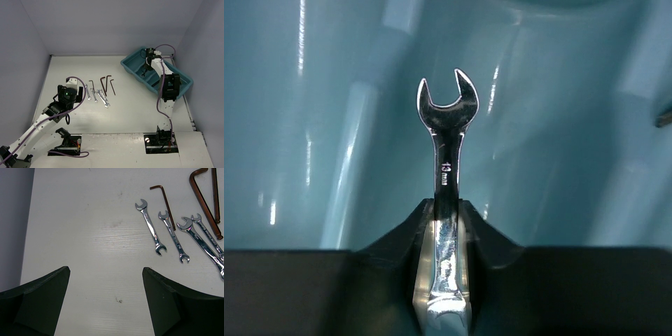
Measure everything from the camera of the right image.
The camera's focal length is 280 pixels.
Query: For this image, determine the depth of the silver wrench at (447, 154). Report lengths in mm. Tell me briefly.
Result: The estimated depth of the silver wrench at (447, 154) from the camera is 123 mm.
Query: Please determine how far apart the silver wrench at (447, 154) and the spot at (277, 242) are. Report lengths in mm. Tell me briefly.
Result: Going straight from the silver wrench at (447, 154) to the spot at (277, 242) covers 155 mm.
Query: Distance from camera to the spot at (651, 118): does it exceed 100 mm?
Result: yes
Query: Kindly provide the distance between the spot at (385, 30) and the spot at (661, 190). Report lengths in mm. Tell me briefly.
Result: The estimated distance from the spot at (661, 190) to the spot at (385, 30) is 197 mm.
